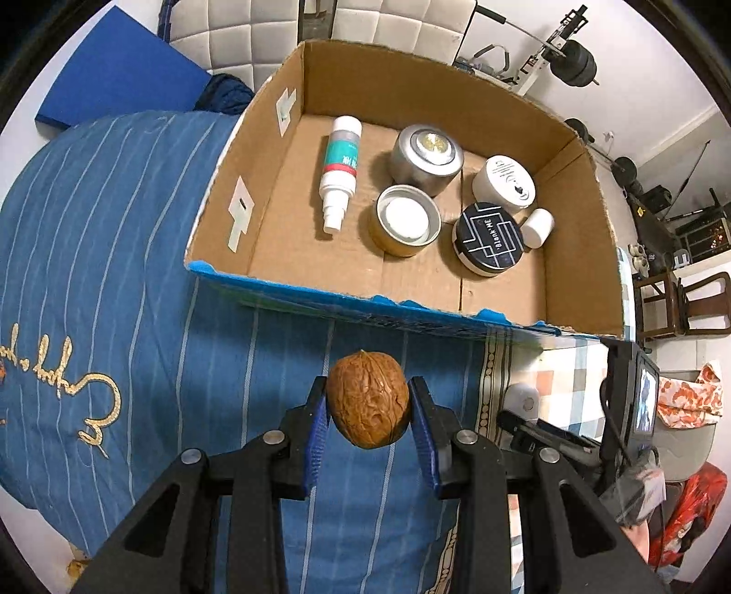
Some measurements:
### How far away from the viewer does the spot at pixel 170,397 sit? Tell me briefly.
Estimated at 0.201 meters.

### Could you check which is nearer to the camera, the spot at pixel 185,145 or the spot at pixel 452,478? Tell me briefly.
The spot at pixel 452,478, I think.

### Is the camera more than 0.38 meters away from the spot at pixel 310,326? Reply YES or NO.
NO

### Report the point-to-point distance between the spot at pixel 185,145 and the blue striped cloth near 136,256. Tell me briefly.
I get 0.142 meters.

